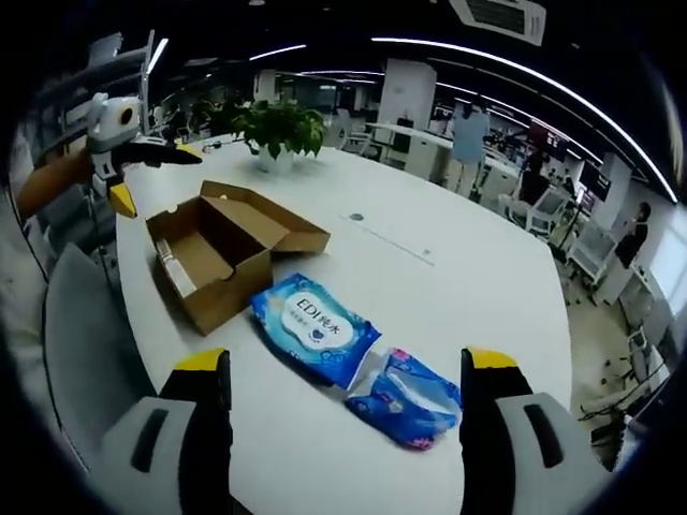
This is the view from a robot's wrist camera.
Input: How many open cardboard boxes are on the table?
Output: One
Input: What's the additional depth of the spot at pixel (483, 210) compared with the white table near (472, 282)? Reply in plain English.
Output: In this image, the spot at pixel (483, 210) is behind the white table near (472, 282) by roughly 0.370m.
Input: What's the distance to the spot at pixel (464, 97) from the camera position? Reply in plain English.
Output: The z-distance from the camera to the spot at pixel (464, 97) is 4.236m.
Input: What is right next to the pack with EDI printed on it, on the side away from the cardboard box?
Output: A dark blue packet with pink flower-like marks is next to it.
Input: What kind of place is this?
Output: An open-plan office
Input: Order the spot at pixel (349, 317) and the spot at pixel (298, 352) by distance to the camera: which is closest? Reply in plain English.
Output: The spot at pixel (349, 317) and the spot at pixel (298, 352) differ in depth, and the closer of them is the spot at pixel (298, 352).
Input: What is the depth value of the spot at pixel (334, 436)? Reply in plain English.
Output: In this image, the depth of the spot at pixel (334, 436) is roughly 0.210m.
